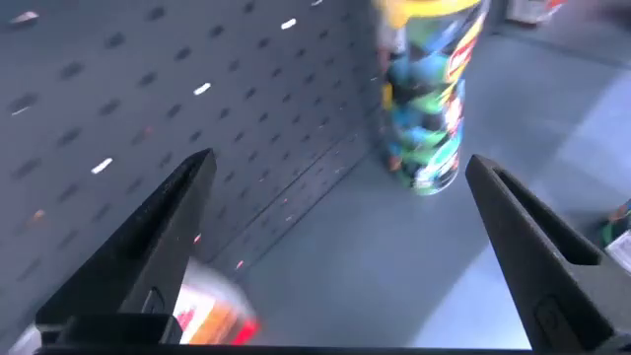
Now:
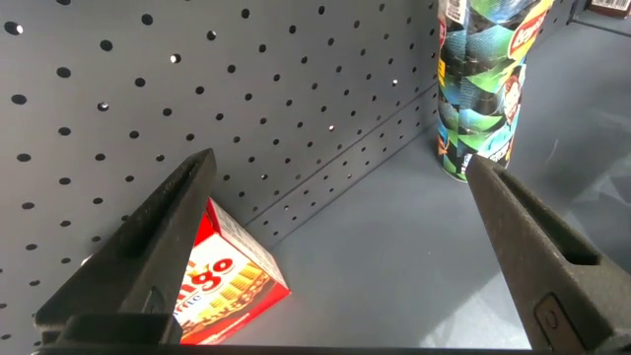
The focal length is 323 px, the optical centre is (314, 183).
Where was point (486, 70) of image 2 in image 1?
[428, 93]
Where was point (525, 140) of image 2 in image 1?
[469, 147]
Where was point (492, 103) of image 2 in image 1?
[437, 120]
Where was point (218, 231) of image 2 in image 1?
hidden
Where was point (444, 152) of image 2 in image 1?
[396, 168]
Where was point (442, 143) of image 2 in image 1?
[394, 159]
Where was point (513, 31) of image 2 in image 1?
[448, 57]
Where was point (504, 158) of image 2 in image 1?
[451, 169]
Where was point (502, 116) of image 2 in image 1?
[447, 131]
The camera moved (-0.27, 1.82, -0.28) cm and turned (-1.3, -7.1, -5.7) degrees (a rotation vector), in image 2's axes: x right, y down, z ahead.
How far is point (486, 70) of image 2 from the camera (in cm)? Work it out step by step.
Match in image 1: (428, 93)
Lens distortion: small
Corrected for the turn = (428, 93) rotated by (1.3, 7.1, 5.7) degrees = (486, 94)
Parallax in y = 94 − 70 = 24 px
Pixels from centre = 94 − 183 = -89 px
Depth = (focal length × move down − pixels from centre × move ahead) / parallax = (323 × 1.82 − (-89) × (-0.28)) / 24 = (587.86 − 24.92) / 24 = 562.94 / 24 = 23.5 cm
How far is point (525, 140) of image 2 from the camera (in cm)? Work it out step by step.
Match in image 1: (469, 147)
Lens distortion: small
Corrected for the turn = (469, 147) rotated by (1.3, 7.1, 5.7) degrees = (526, 156)
Parallax in y = 156 − 140 = 16 px
Pixels from centre = 156 − 183 = -27 px
Depth = (focal length × move down − pixels from centre × move ahead) / parallax = (323 × 1.82 − (-27) × (-0.28)) / 16 = (587.86 − 7.56) / 16 = 580.3 / 16 = 36.3 cm
